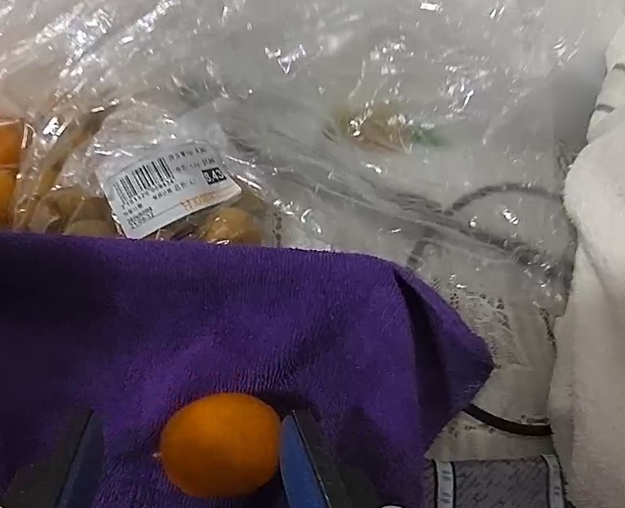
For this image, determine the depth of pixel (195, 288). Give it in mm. 164
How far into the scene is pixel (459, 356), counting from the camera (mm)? 164
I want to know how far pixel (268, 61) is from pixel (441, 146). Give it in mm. 89
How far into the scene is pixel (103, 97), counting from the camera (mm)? 209
